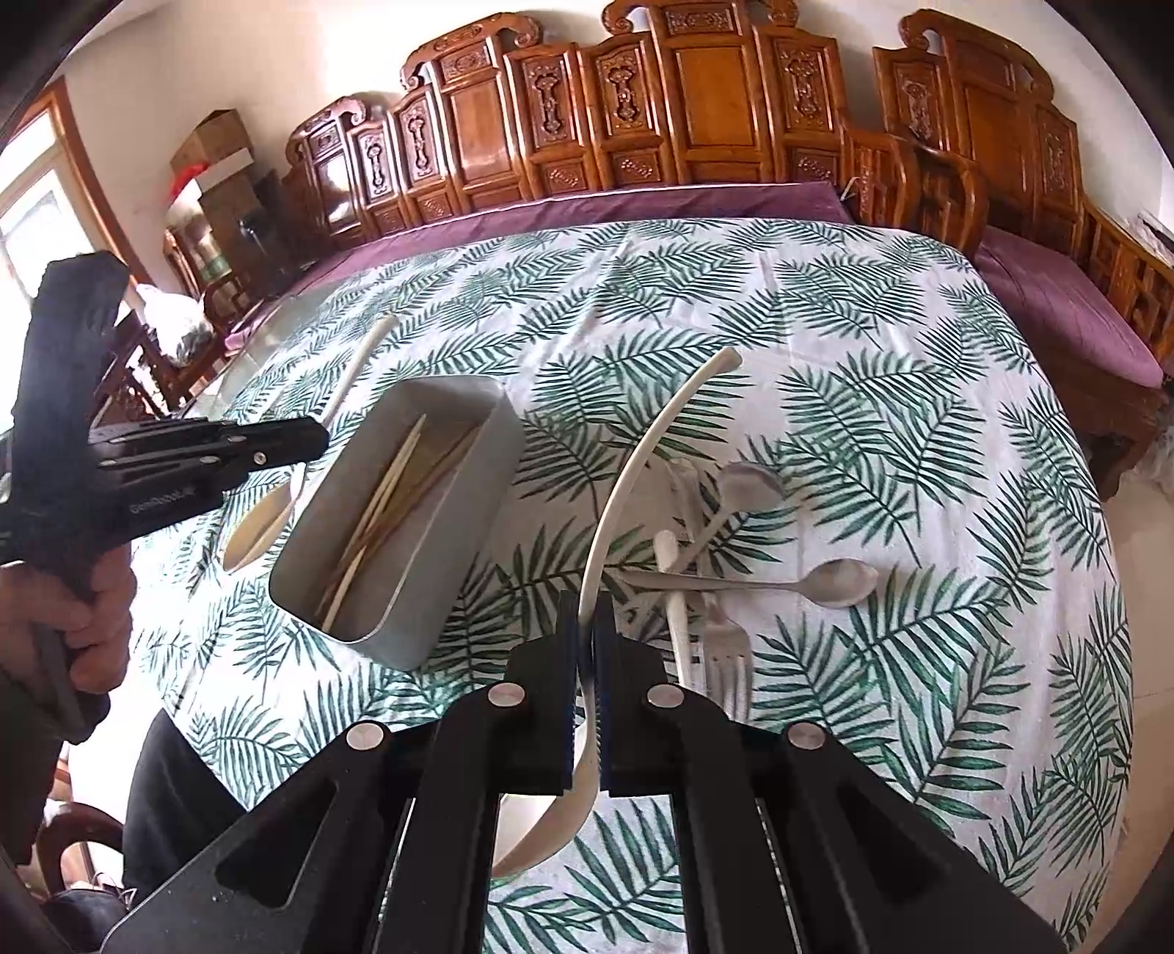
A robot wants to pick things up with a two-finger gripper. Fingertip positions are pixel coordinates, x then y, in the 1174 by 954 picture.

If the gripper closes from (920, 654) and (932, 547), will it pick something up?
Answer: No

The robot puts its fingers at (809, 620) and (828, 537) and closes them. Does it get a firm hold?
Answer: No

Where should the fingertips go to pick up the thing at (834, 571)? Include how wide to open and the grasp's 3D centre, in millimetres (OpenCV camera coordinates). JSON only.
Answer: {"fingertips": [[838, 644], [858, 535]], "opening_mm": 69, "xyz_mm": [147, 51, 216]}

